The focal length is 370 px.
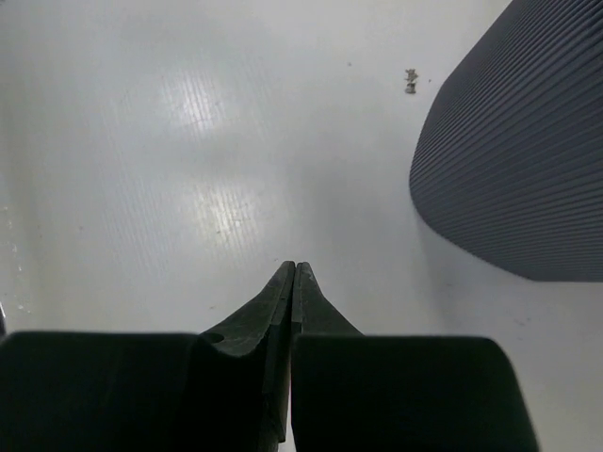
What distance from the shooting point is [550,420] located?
33.1cm

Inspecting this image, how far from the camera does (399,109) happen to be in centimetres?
36.4

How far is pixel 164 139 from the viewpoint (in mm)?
305

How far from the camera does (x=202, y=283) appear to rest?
28.7cm

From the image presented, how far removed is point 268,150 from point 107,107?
135mm

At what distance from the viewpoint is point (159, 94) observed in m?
0.312

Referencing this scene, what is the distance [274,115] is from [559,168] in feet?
0.735

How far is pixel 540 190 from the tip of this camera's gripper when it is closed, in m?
0.165

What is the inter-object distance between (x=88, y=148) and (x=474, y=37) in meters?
0.405

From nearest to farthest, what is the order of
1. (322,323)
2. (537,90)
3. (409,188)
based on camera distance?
(322,323) < (537,90) < (409,188)

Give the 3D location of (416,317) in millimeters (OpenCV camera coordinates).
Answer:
(93, 83, 322)

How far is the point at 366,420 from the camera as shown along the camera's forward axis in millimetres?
29

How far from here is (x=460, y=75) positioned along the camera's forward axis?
1.025ft

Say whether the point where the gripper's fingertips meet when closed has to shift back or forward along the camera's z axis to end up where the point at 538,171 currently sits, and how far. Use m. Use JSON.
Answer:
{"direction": "forward", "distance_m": 0.062}

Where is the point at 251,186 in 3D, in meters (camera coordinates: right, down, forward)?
(-0.050, -0.031, 0.313)

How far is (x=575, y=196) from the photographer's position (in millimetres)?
205

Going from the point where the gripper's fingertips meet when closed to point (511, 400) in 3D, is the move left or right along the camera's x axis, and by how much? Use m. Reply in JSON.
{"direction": "right", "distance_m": 0.022}

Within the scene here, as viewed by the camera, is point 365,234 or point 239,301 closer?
point 239,301

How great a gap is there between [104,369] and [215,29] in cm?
36.6

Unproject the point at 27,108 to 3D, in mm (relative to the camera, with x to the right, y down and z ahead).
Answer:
(-220, -89, 285)

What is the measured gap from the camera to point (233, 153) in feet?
1.036

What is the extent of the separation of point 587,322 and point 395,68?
0.319 metres

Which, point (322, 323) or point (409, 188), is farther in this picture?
point (409, 188)

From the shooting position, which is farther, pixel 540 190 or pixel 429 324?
pixel 429 324

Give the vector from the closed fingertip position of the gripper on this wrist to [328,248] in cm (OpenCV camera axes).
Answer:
(2.2, 0.2, 16.8)

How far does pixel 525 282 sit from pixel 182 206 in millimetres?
324

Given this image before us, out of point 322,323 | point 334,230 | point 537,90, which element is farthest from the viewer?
point 334,230
